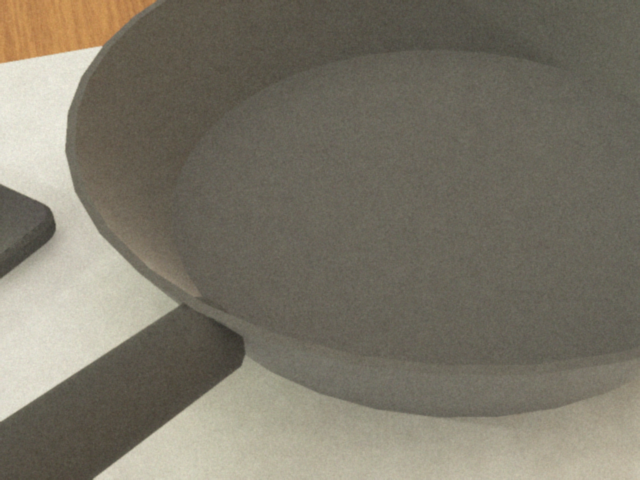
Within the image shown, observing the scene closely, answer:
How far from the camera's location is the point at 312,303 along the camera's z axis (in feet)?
0.97

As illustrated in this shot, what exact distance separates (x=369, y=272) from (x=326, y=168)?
5.6 cm

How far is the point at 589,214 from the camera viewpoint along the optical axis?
32.3 cm

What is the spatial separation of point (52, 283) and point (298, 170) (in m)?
0.09

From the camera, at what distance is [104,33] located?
1.71 m

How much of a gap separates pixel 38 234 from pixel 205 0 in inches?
4.47

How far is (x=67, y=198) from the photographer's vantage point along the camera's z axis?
13.63 inches

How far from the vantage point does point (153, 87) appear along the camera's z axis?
13.73 inches

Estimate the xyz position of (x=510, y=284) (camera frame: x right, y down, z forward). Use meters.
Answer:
(0.058, 0.014, 0.300)

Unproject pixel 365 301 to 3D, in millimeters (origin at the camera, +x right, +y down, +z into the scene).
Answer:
(14, 19, 296)

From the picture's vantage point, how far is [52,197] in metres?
0.35

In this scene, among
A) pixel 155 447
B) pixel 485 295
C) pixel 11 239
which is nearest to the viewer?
pixel 155 447

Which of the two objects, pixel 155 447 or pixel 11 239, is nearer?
pixel 155 447

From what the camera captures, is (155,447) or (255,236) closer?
(155,447)

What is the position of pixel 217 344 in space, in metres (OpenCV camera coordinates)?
(-0.025, 0.025, 0.235)

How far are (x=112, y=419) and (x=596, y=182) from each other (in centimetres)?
19.6

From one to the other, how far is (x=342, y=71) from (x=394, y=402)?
0.18 meters

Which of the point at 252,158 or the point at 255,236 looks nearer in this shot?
the point at 255,236

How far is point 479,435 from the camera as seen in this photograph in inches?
10.33

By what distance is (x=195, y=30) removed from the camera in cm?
36.9

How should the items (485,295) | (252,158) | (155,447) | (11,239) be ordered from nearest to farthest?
(155,447)
(485,295)
(11,239)
(252,158)

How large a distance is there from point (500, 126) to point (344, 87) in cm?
6.5

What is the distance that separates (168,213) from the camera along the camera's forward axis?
0.33 meters
